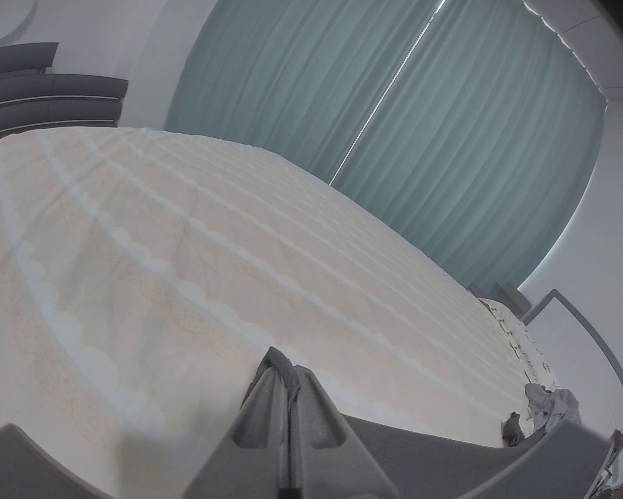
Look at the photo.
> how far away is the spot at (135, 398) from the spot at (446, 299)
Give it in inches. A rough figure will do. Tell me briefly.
It's about 26 inches.
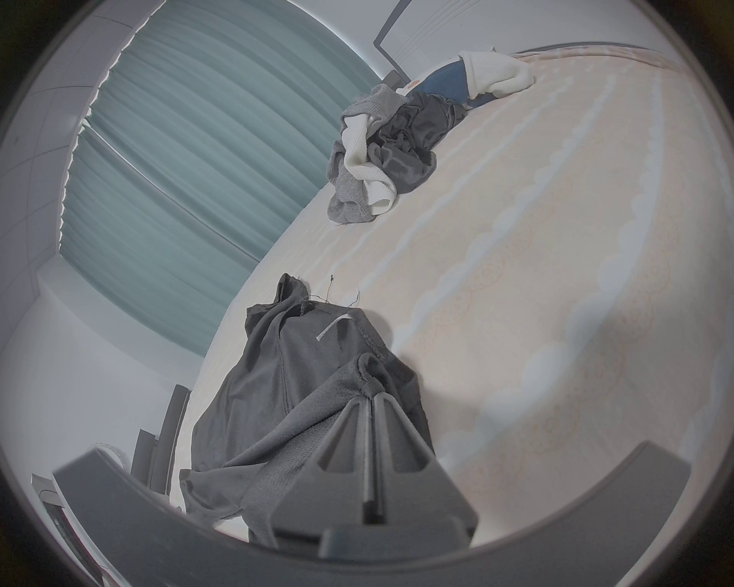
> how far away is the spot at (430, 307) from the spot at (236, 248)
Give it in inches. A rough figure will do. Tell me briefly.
It's about 70 inches.
